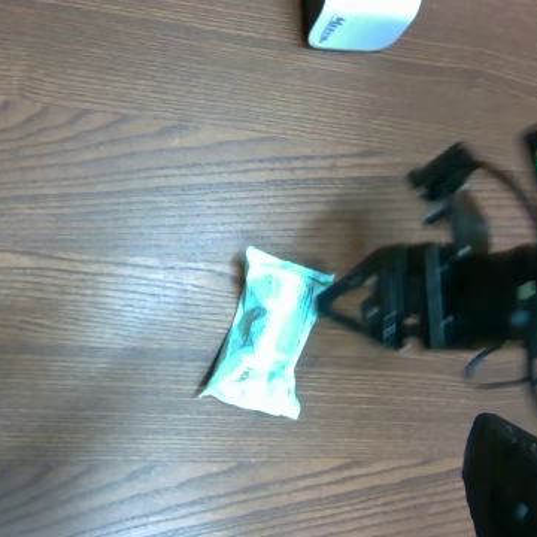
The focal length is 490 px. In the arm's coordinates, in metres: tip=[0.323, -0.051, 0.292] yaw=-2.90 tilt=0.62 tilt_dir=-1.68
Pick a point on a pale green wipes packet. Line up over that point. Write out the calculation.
Pale green wipes packet: at (252, 379)
Spot straight below the gripper: (111, 354)
Gap right in the picture ≈ 0.112 m
Gap up in the picture ≈ -0.019 m
Picture right, in the arm's axes = (cos(yaw), sin(yaw)) = (cos(-2.90), sin(-2.90)) = (-0.971, -0.239)
Picture up, in the arm's axes = (-sin(yaw), cos(yaw)) = (0.239, -0.971)
Move = gap right * picture right + gap up * picture up = 0.112 * (-0.971, -0.239) + (-0.019) * (0.239, -0.971) = (-0.113, -0.008) m
New position = tip + move = (0.323, -0.051) + (-0.113, -0.008) = (0.210, -0.059) m
Distance to move = sqrt((-0.113)^2 + (-0.008)^2) = 0.113 m
Lined up before moving (within 0.02 m)? 0.113 >= 0.02, so no
